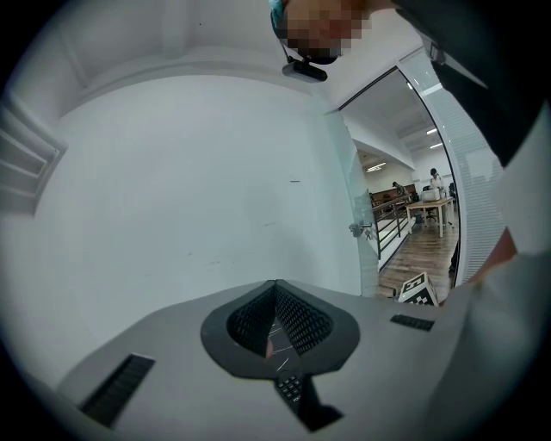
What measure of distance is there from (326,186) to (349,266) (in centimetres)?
85.1

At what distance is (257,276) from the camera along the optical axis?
78.7cm

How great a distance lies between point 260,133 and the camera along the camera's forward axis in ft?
2.775

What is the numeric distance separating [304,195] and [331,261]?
638 mm

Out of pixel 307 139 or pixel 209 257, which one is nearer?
pixel 209 257

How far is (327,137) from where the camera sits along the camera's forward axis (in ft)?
3.806

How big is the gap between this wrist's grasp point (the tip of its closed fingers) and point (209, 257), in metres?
0.705

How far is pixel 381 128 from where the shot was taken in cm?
251.9

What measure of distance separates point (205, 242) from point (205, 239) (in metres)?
0.015

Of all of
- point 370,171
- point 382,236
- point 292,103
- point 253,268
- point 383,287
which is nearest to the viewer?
point 253,268

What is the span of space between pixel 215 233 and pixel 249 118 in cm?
85.2

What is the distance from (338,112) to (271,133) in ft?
3.903

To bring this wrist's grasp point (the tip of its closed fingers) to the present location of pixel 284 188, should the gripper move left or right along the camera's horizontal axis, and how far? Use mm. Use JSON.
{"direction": "right", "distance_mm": 55}

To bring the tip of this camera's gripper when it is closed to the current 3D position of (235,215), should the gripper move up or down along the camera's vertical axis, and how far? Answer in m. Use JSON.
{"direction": "up", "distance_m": 0.072}

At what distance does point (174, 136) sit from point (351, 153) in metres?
1.685

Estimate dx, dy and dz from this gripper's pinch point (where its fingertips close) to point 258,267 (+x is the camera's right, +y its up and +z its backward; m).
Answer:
(-0.116, -0.256, -0.684)

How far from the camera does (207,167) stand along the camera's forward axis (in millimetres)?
695

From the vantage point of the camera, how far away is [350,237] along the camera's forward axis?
3.984ft

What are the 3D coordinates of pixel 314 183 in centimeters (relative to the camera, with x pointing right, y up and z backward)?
(32.3, 29.8, -103.2)

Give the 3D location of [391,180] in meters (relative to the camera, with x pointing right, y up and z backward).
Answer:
(6.404, 2.138, -5.652)

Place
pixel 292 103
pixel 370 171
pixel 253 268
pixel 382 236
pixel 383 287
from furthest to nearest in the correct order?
pixel 370 171 > pixel 382 236 > pixel 383 287 > pixel 292 103 > pixel 253 268

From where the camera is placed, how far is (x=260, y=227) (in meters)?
0.818

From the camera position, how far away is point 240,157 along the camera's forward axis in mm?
782

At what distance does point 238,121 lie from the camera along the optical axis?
78.0cm

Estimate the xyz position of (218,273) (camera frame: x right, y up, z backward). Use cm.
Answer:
(-33.5, -31.9, -68.9)

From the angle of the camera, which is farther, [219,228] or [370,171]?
[370,171]

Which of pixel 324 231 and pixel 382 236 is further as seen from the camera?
pixel 382 236
